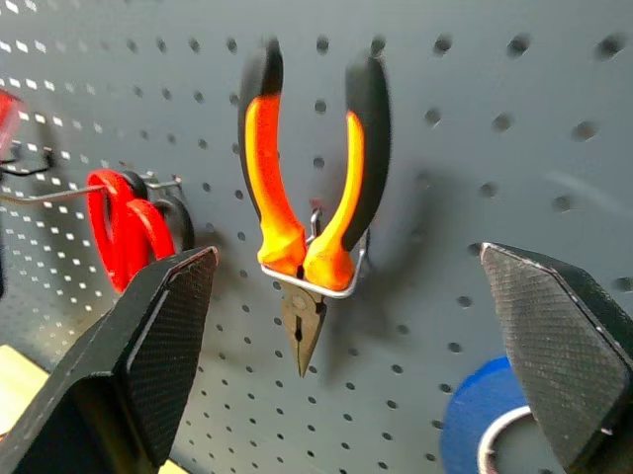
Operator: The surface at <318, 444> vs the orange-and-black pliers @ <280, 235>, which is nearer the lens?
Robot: The orange-and-black pliers @ <280, 235> is closer to the camera.
